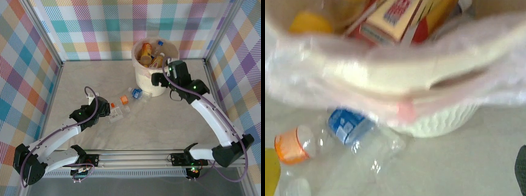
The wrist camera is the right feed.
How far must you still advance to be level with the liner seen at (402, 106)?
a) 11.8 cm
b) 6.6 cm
b
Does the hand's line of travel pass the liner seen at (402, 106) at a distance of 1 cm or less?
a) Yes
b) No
b
